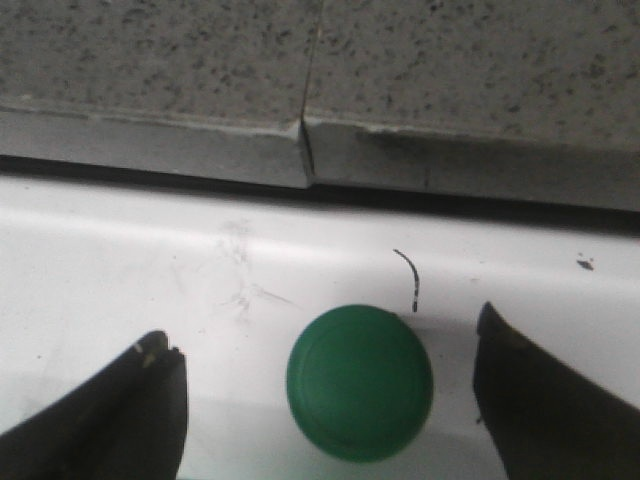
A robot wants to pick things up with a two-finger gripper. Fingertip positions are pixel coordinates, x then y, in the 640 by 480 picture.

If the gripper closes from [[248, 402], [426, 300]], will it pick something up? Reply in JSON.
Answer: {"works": true}

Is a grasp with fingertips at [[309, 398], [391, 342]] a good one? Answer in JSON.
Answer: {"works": false, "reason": "too_narrow"}

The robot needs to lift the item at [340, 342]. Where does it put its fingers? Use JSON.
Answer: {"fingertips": [[287, 311], [434, 458]]}

